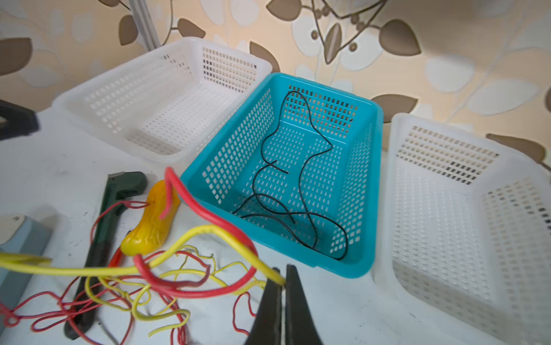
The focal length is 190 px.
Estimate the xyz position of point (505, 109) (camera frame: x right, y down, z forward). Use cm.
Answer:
(42.0, -10.2, 36.2)

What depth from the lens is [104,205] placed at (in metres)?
0.315

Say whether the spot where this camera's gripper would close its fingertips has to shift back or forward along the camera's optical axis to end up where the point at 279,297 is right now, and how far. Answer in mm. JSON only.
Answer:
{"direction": "back", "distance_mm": 23}

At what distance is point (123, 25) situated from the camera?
0.581 meters

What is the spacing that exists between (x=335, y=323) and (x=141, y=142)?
0.477 metres

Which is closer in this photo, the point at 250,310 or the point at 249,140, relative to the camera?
the point at 250,310

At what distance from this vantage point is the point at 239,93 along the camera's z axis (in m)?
0.537

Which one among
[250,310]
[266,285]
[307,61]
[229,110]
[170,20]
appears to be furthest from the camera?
[170,20]

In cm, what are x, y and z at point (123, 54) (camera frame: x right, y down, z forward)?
(-50.5, -33.3, 61.1)

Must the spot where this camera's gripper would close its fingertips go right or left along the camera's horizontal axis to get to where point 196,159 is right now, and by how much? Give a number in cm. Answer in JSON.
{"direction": "left", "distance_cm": 12.4}

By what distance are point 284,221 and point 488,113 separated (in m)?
0.444

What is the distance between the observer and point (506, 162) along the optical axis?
374 millimetres

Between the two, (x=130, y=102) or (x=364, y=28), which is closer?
(x=364, y=28)

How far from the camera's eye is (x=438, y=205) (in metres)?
0.398

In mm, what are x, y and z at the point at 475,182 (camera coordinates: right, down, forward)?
(415, 32, 414)

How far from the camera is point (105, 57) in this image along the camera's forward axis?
0.572 meters

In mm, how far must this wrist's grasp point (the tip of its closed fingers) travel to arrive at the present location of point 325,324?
237

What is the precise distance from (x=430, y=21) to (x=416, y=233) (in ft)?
1.152

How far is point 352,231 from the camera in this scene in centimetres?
27.4

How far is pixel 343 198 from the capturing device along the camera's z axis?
0.358 metres

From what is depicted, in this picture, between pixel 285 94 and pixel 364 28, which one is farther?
pixel 285 94

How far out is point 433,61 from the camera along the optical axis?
366 millimetres

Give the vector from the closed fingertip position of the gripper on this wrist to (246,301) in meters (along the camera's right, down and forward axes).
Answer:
(-0.051, 0.127, 0.178)

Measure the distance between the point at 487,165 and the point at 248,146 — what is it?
0.488 meters

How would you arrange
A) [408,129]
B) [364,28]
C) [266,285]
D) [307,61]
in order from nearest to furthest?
[266,285], [364,28], [408,129], [307,61]

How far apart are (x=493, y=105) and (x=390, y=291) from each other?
402 millimetres

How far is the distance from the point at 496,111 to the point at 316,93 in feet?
1.131
